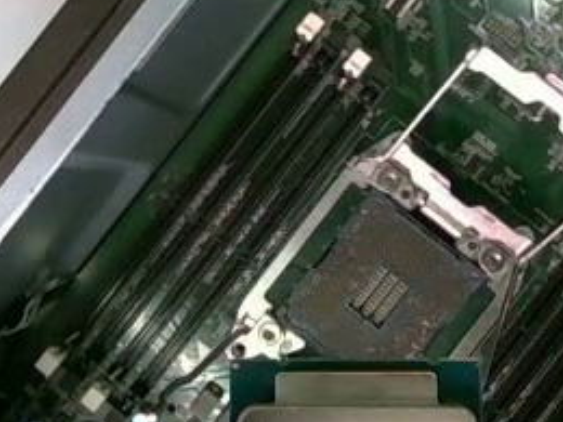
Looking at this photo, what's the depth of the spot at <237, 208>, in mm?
312 mm

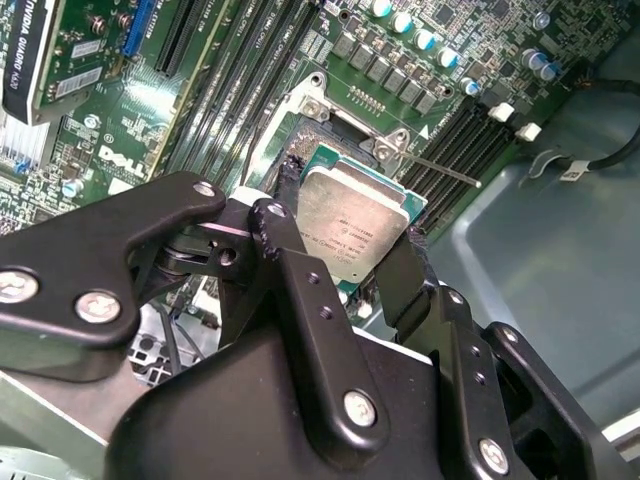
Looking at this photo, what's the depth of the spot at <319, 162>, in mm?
135 mm

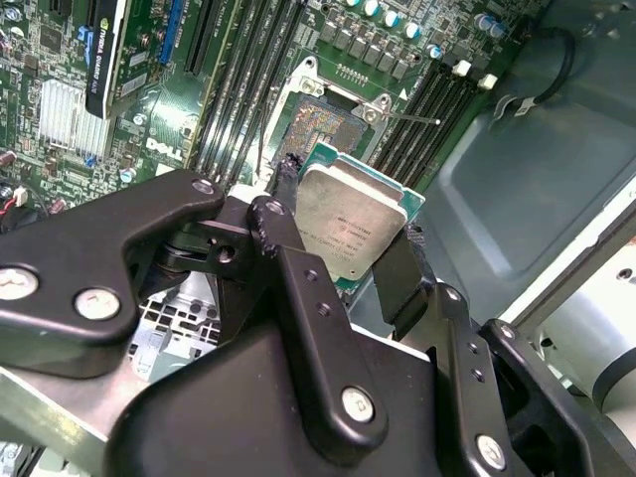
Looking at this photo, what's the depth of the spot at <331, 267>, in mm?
157 mm

